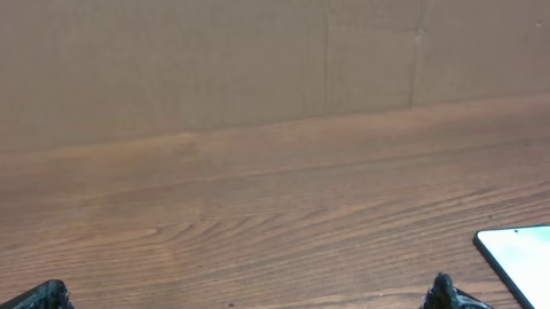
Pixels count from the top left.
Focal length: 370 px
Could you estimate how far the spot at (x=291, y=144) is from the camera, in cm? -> 54.9 cm
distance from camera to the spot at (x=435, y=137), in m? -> 0.542 m
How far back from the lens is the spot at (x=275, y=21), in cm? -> 56.6 cm
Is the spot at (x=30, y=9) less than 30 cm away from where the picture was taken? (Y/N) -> N
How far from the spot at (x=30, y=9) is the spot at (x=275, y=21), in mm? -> 351 mm
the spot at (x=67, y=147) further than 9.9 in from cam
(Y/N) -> Y
